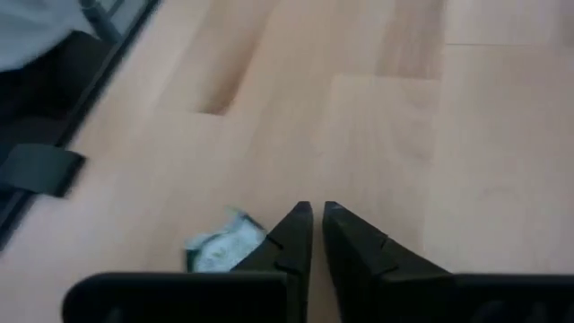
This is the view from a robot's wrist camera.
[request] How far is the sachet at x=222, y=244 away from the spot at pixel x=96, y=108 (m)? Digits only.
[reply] 0.115
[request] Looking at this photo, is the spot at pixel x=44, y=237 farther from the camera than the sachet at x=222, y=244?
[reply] Yes.
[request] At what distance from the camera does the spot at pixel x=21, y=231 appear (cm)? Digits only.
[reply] 13.5
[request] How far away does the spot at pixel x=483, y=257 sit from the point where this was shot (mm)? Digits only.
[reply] 93
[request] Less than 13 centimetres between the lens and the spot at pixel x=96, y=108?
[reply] No.
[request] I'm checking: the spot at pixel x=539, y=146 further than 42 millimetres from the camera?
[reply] Yes.
